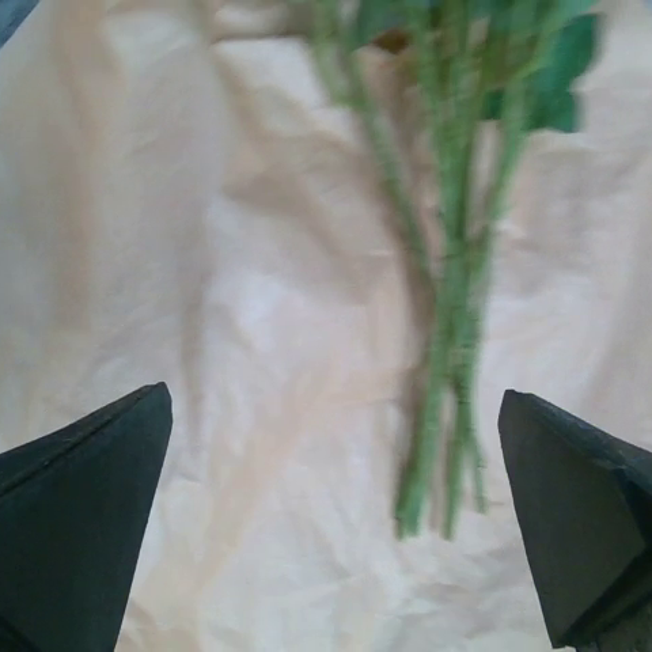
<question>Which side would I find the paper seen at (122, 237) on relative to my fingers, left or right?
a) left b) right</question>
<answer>a</answer>
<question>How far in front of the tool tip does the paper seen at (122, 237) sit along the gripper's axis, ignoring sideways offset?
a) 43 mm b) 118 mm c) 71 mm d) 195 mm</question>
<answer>c</answer>
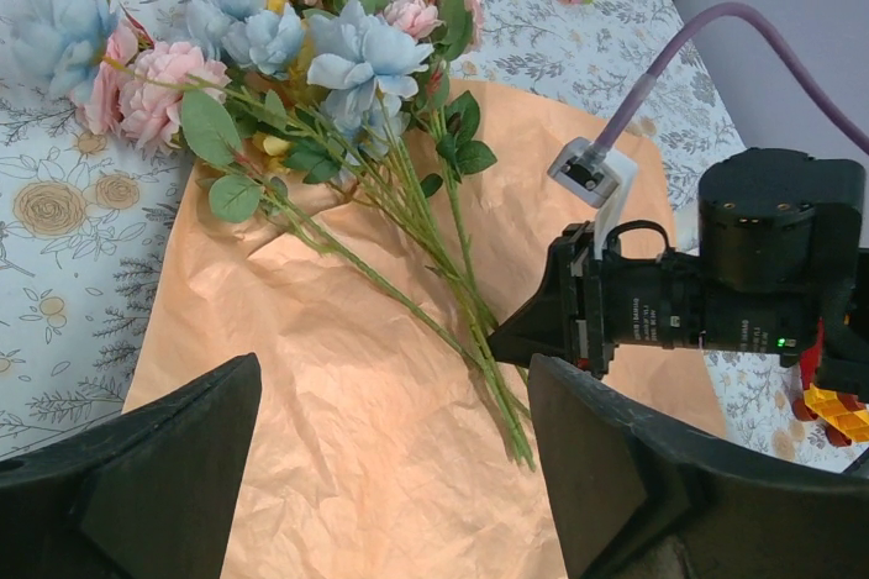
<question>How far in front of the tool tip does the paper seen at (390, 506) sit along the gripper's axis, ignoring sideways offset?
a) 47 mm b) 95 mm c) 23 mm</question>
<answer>a</answer>
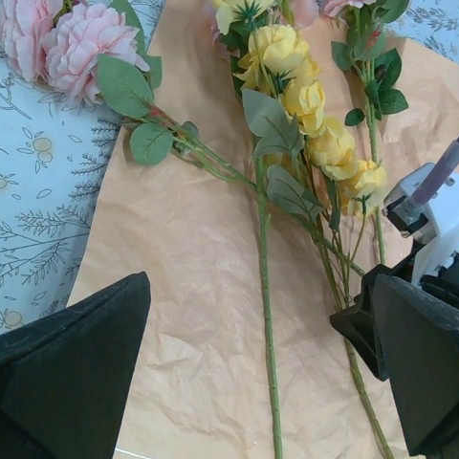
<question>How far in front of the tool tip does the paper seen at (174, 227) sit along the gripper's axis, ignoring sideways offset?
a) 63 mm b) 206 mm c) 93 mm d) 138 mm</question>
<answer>d</answer>
